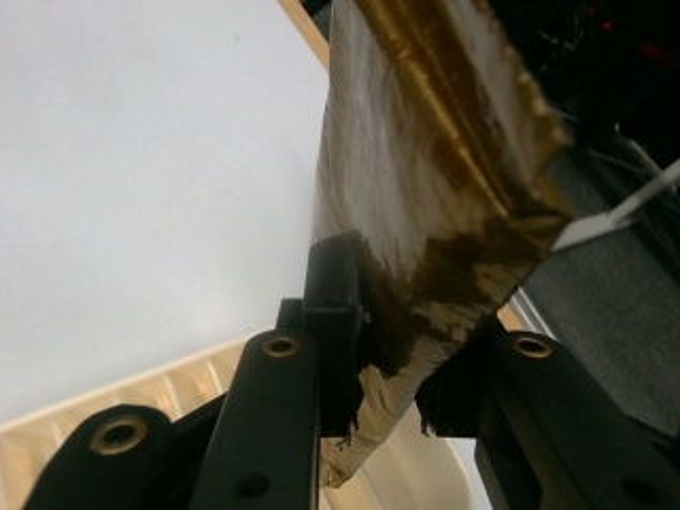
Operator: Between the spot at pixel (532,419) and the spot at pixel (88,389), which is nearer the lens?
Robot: The spot at pixel (532,419)
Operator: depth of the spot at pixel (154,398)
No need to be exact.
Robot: 11 inches
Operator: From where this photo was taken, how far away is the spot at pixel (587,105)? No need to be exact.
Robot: 70 inches
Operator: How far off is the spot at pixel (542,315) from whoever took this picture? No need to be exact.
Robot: 50 inches
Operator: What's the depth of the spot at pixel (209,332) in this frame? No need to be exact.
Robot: 13 inches
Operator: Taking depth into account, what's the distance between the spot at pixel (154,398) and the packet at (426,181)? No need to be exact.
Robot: 11 inches
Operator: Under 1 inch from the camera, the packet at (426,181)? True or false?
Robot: False
